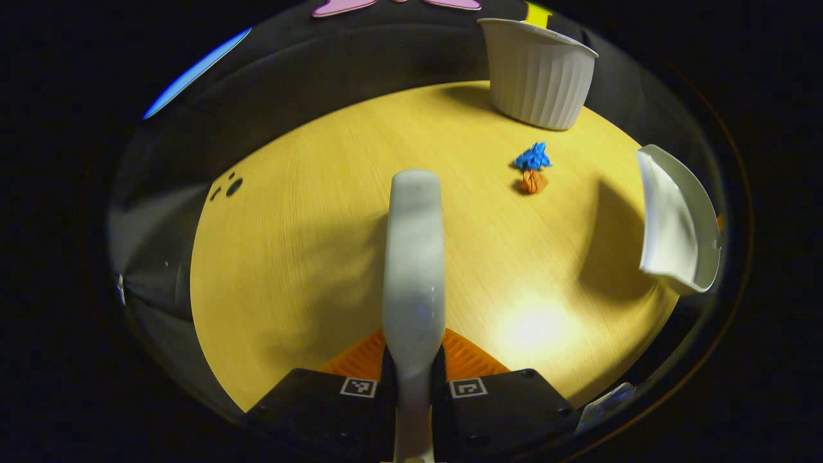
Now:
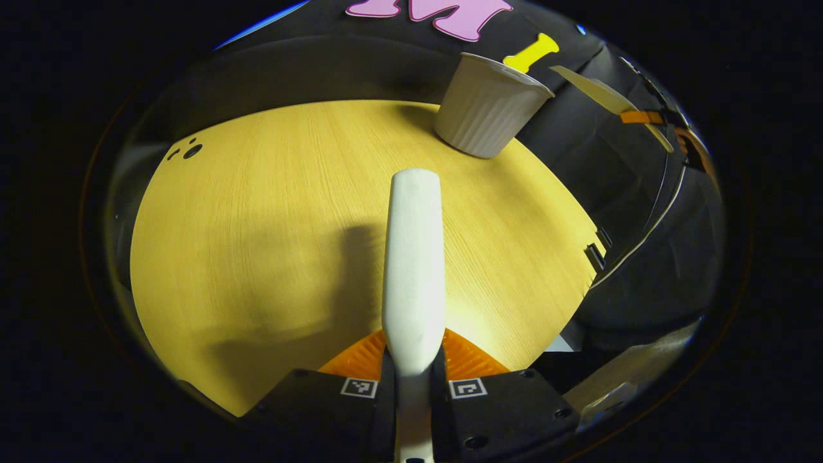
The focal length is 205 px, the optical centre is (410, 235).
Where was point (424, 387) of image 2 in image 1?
on the gripper
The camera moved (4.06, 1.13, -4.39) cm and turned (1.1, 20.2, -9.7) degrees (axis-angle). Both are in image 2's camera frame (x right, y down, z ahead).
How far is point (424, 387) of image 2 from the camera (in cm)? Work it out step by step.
Match in image 1: it moves with the camera, so can't triangulate
Depth by eye ≈ 8.4 cm
